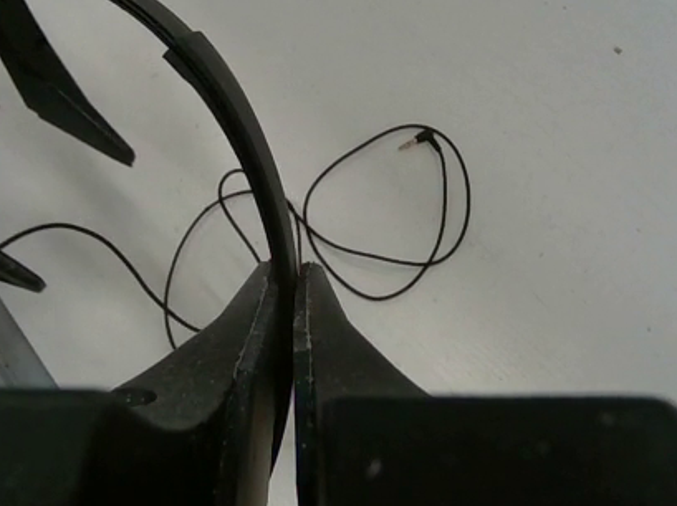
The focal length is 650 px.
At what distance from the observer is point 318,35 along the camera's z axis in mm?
533

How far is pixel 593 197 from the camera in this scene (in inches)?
18.24

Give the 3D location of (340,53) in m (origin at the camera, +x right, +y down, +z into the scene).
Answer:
(0.001, -0.165, 0.526)

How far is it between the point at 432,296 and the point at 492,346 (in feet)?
0.168

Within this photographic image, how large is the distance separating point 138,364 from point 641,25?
462mm

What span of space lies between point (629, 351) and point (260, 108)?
32.2 cm

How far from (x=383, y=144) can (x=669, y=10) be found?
25.2 centimetres

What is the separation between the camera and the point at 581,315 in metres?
0.440

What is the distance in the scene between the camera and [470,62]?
0.509 metres

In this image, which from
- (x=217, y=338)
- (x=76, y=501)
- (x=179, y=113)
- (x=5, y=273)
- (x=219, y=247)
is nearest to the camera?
(x=76, y=501)

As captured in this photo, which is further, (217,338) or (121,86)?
(121,86)

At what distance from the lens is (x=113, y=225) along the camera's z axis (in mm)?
500

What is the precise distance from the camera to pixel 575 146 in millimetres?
477

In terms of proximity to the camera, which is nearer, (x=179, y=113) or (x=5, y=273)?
(x=5, y=273)

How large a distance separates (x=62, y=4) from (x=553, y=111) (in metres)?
0.447

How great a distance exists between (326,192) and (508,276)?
14.5cm

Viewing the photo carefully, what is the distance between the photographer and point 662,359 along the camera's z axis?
0.426 meters

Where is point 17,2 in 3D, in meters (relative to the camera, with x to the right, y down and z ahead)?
(-0.161, -0.125, 0.309)

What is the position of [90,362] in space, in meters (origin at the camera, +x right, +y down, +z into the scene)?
(-0.179, 0.079, 0.468)

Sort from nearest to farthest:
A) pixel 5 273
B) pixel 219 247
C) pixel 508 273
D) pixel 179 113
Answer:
pixel 5 273 < pixel 508 273 < pixel 219 247 < pixel 179 113

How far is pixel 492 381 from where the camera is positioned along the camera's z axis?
43.3 centimetres

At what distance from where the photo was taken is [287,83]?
0.522 metres
